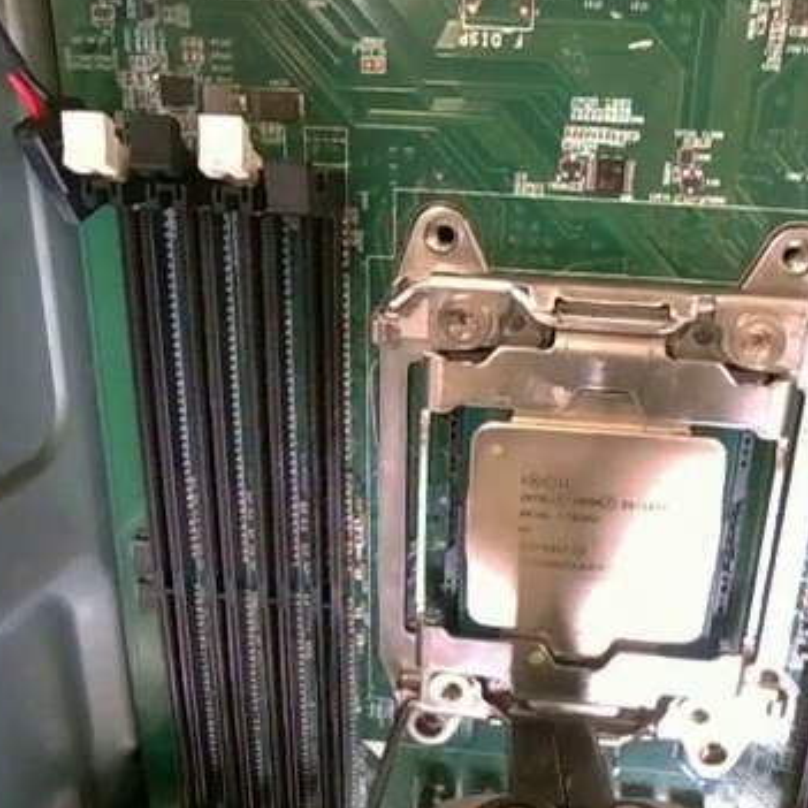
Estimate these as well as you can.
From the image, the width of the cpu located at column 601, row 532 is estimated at 4 cm.
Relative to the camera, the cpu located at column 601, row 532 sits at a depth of 15 cm.
